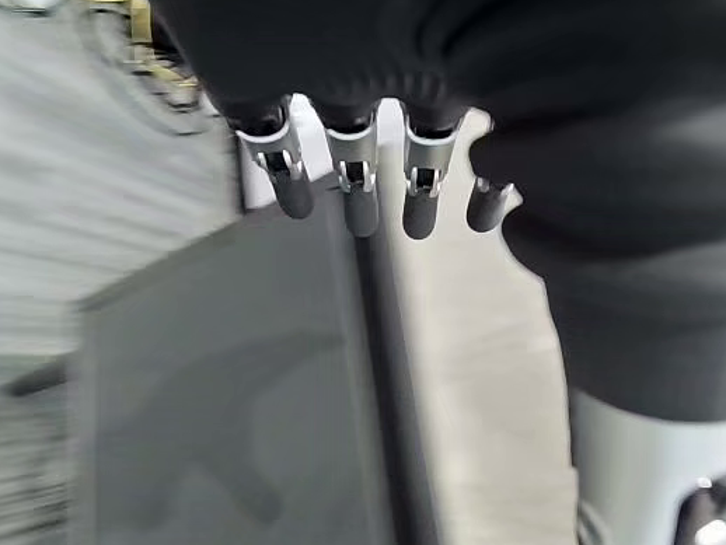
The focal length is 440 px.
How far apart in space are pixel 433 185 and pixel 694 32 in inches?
4.02

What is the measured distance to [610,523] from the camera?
9.0cm

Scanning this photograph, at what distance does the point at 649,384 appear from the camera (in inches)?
2.86

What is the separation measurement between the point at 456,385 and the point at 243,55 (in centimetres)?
24.6

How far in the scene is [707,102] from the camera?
4.9 centimetres

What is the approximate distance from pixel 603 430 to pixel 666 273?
0.04 meters

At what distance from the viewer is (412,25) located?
0.213 feet

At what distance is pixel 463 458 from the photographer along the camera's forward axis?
0.27 m

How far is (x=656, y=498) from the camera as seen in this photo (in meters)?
0.08

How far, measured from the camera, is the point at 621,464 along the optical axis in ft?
0.28

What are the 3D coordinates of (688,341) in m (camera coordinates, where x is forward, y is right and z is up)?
(0.065, 0.052, -0.011)

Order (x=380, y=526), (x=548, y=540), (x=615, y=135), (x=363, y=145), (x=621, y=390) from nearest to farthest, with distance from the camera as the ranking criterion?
(x=615, y=135) < (x=621, y=390) < (x=363, y=145) < (x=548, y=540) < (x=380, y=526)

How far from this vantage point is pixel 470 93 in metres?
0.07

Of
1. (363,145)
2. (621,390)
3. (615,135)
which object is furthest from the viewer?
(363,145)

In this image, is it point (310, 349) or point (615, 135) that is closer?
point (615, 135)

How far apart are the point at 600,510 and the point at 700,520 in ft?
0.06

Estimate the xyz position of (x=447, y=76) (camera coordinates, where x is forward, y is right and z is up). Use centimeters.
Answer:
(6.9, 1.3, 3.0)

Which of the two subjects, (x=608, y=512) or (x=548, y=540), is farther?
(x=548, y=540)

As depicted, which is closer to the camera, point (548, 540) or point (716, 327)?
point (716, 327)

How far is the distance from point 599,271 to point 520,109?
26 millimetres

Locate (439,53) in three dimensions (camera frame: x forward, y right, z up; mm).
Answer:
(66, 11, 32)

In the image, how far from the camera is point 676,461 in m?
0.08

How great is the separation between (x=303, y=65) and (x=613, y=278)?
6.2 cm
